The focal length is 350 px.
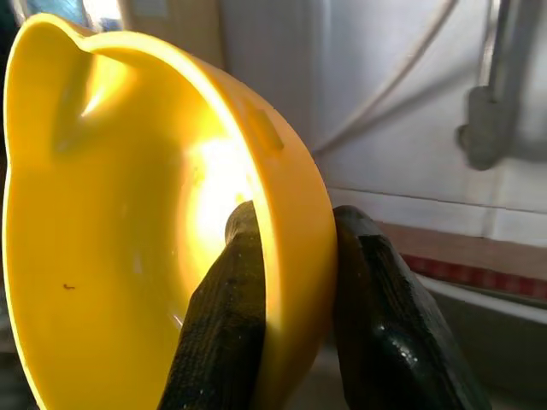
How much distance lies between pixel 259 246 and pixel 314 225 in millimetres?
12

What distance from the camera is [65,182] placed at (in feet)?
0.492

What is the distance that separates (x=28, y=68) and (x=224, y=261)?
0.348ft

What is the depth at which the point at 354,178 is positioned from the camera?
41.3 cm

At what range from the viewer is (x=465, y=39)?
1.008 feet

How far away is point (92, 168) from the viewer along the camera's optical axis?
15.0 centimetres

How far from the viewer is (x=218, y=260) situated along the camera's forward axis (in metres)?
0.069

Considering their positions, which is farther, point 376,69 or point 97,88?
point 376,69

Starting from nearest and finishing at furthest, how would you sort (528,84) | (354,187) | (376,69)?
(528,84) < (376,69) < (354,187)

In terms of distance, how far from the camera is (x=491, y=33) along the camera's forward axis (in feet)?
0.945

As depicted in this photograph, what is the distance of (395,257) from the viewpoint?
0.223ft

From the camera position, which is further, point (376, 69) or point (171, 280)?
point (376, 69)

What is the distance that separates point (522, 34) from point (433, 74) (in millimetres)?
72

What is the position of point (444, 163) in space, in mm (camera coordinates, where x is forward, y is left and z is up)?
(363, -184, 38)

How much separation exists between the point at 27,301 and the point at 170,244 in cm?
6.1

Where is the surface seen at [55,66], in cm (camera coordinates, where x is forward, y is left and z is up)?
(11.9, 7.4, 4.6)

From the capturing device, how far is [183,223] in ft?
0.515

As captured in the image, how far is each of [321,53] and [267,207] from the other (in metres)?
0.363

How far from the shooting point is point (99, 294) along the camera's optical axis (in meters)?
0.153

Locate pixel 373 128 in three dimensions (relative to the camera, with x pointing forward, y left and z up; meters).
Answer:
(0.380, -0.114, 0.079)

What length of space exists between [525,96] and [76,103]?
0.356 m

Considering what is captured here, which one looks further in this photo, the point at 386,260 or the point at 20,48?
the point at 20,48

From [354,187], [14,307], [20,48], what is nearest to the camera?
[20,48]
